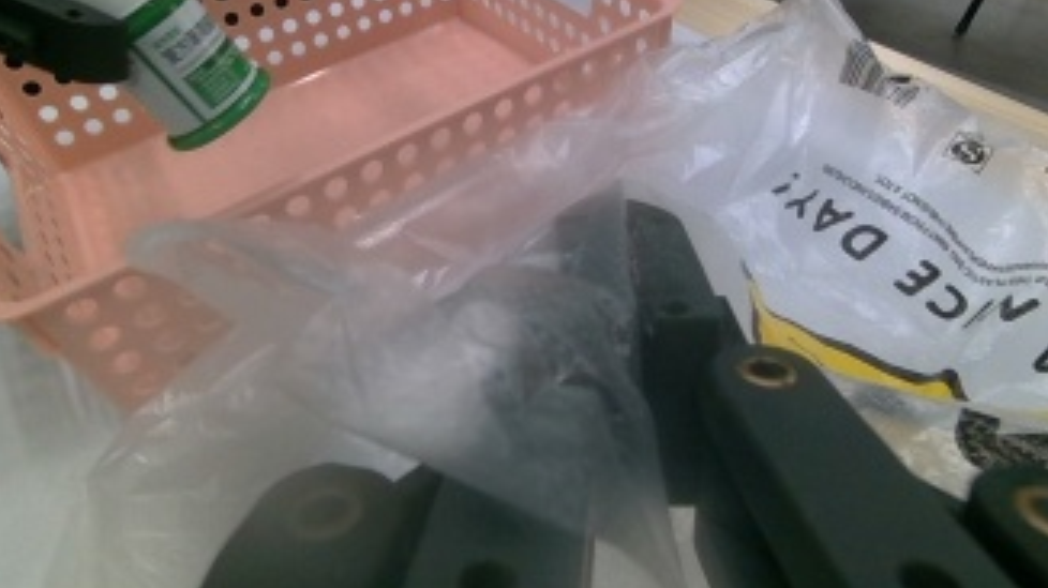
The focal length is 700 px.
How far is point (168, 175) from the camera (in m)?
0.38
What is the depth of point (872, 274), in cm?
27.2
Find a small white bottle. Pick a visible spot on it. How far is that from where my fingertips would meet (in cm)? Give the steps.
Where the fingertips would meet: pixel (603, 255), depth ≈ 11.2 cm
Small white bottle: pixel (197, 81), depth ≈ 21.3 cm
Forward = object depth - fingertip depth = 21.3 - 11.2 = 10.1 cm
Right of the fingertips ≈ -11.6 cm
Down from the fingertips ≈ -4.7 cm
Straight-line distance = √(forward² + right² + down²) = √(10.1² + (-11.6)² + (-4.7)²) = 16.1 cm
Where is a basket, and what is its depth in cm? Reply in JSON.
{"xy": [419, 30], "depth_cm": 47.8}
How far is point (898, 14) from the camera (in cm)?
175.6
